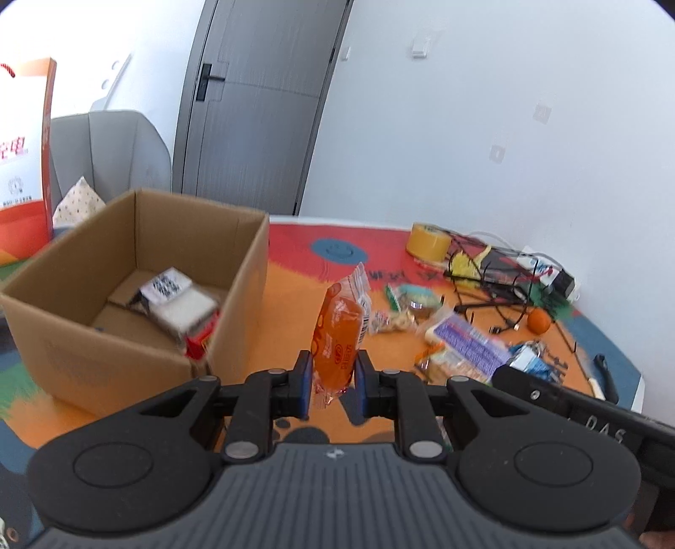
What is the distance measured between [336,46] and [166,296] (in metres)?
1.981

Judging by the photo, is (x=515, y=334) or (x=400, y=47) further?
(x=400, y=47)

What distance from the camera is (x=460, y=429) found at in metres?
0.078

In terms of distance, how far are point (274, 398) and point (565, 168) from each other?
0.865 m

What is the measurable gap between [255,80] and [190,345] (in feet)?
5.910

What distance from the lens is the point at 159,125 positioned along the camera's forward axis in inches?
55.02

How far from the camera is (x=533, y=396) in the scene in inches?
5.34

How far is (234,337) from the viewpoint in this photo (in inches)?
7.09

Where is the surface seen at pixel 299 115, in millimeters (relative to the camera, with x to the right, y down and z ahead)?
(-216, -1035, 1742)

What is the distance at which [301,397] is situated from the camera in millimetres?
97

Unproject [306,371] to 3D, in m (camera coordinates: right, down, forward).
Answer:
(-0.010, 0.033, 0.114)

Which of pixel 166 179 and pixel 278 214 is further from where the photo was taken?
pixel 278 214

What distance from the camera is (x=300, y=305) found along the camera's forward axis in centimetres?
35.2

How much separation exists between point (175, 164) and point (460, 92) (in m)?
1.529

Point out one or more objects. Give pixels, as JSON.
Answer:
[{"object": "cardboard box", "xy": [236, 320]}]

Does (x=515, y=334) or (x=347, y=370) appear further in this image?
(x=515, y=334)

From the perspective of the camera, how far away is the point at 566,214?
0.623 m

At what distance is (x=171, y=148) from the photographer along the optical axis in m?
1.508
